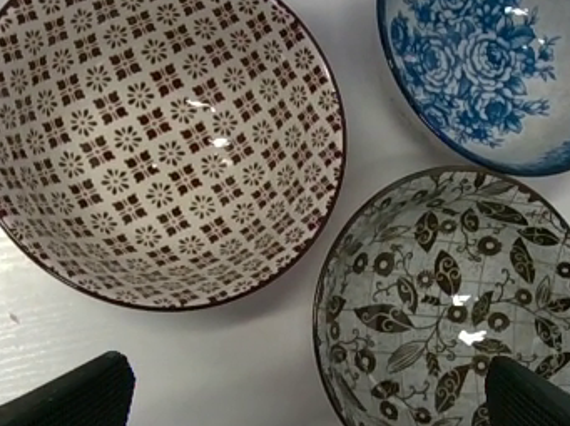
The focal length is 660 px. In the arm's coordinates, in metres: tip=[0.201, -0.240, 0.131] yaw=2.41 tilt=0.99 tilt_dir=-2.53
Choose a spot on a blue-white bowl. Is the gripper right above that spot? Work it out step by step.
Blue-white bowl: pixel (514, 35)
Spot straight below the gripper: (218, 351)
Gap right in the image ≈ 0.126 m
Gap up in the image ≈ 0.144 m
Image right, in the arm's axes = (cos(yaw), sin(yaw)) = (cos(2.41), sin(2.41)) = (-0.744, 0.668)
Image up, in the arm's axes = (-sin(yaw), cos(yaw)) = (-0.668, -0.744)
Move = gap right × image right + gap up × image up = 0.126 × (-0.744, 0.668) + 0.144 × (-0.668, -0.744) = (-0.190, -0.023) m
New position = tip + move = (0.201, -0.240) + (-0.190, -0.023) = (0.011, -0.263) m
Length of the move = √((-0.190)² + (-0.023)²) = 0.191 m
Lined up (within 0.02 m)? 0.191 ≥ 0.02, so no
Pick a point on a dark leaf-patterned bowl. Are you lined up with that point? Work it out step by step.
Dark leaf-patterned bowl: pixel (458, 269)
Spot straight below the gripper: (218, 351)
Gap right in the image ≈ 0.101 m
Gap up in the image ≈ 0.037 m
Image right, in the arm's axes = (cos(yaw), sin(yaw)) = (cos(2.41), sin(2.41)) = (-0.744, 0.668)
Image up, in the arm's axes = (-sin(yaw), cos(yaw)) = (-0.668, -0.744)
Move = gap right × image right + gap up × image up = 0.101 × (-0.744, 0.668) + 0.037 × (-0.668, -0.744) = (-0.100, 0.040) m
New position = tip + move = (0.201, -0.240) + (-0.100, 0.040) = (0.101, -0.200) m
Length of the move = √((-0.100)² + 0.040²) = 0.108 m
Lined up (within 0.02 m)? 0.108 ≥ 0.02, so no
